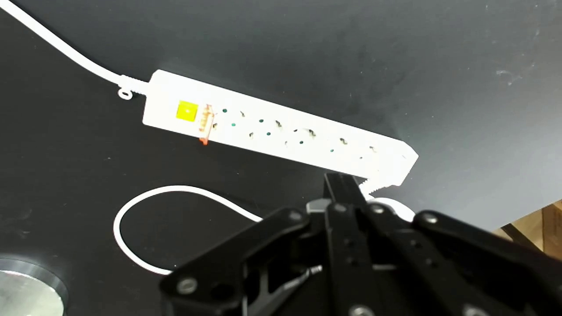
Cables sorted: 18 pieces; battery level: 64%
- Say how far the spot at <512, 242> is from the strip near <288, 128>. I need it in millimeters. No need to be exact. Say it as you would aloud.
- Two hundred seventy-eight millimetres.
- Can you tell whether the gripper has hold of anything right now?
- No, a white cord passes by the gripper, but its grip can't be seen clearly.
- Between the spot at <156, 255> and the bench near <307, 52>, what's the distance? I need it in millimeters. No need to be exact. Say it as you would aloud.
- Three hundred fifty-one millimetres.
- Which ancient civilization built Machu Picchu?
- The Inca
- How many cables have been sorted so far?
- 18 pieces
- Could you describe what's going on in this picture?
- A white power strip with a yellow switch lies at an angle on a dark surface, with white cords around it. A black gripper reaches in from the bottom of the view, and part of a round metallic object shows at the lower left.
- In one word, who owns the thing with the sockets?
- Unknown
